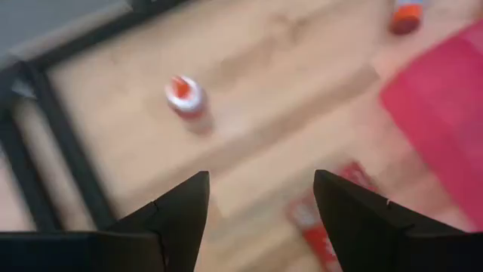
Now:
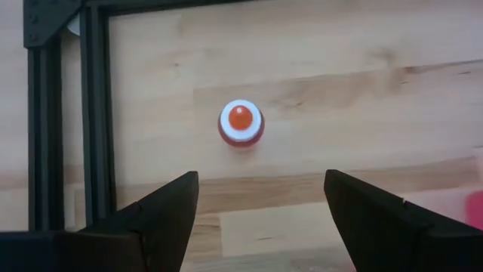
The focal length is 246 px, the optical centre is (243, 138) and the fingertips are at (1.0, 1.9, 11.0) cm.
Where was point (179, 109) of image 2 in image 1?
[138, 119]
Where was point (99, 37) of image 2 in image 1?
[47, 89]
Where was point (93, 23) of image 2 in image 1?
[37, 80]
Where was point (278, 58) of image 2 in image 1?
[201, 52]
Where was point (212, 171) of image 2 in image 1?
[184, 155]
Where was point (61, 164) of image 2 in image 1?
[53, 206]
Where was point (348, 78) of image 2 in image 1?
[258, 45]
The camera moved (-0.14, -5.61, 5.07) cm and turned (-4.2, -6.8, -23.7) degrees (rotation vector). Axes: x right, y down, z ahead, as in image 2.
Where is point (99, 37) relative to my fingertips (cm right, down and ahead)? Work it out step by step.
Same point in image 1: (47, 89)
Lens distortion: small
Corrected for the turn = (47, 89) rotated by (4.2, 6.8, 23.7) degrees = (122, 9)
Parallax in y = 9 - 37 = -28 px
Pixels from centre = 9 - 138 = -129 px
Depth = (focal length · move down - pixels from centre · move ahead) / parallax = (246 · (-5.61) - (-129) · 5.07) / (-28) = (-1380.06 - (-654.03)) / (-28) = -726.03 / (-28) = 25.9 cm
Right of the camera ≈ -15.3 cm
Down from the camera ≈ -10.8 cm
From the fingertips = (right, down, depth) - fingertips = (-15.3, -10.8, 25.9) - (1.0, 1.9, 11.0) = (-16.3, -12.7, 14.9) cm
Between the fingers? no
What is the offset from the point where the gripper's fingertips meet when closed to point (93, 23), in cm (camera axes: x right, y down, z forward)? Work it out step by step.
Same point in image 1: (37, 80)
Lens distortion: small
Corrected for the turn = (37, 80) rotated by (4.2, 6.8, 23.7) degrees = (117, -3)
Parallax in y = -3 - 23 = -26 px
Pixels from centre = -3 - 138 = -141 px
Depth = (focal length · move down - pixels from centre · move ahead) / parallax = (246 · (-5.61) - (-141) · 5.07) / (-26) = (-1380.06 - (-714.87)) / (-26) = -665.19 / (-26) = 25.6 cm
Right of the camera ≈ -15.9 cm
Down from the camera ≈ -12.2 cm
From the fingertips = (right, down, depth) - fingertips = (-15.9, -12.2, 25.6) - (1.0, 1.9, 11.0) = (-16.9, -14.1, 14.6) cm
Between the fingers? no
